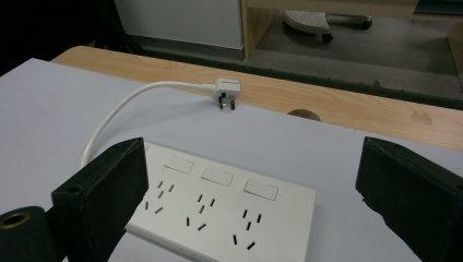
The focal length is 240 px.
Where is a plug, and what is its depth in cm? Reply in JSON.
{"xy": [227, 88], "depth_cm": 31.7}
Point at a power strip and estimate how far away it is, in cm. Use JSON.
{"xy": [222, 213], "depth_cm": 20.8}
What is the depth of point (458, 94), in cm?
119.2
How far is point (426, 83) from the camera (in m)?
1.26
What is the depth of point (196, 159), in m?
0.25
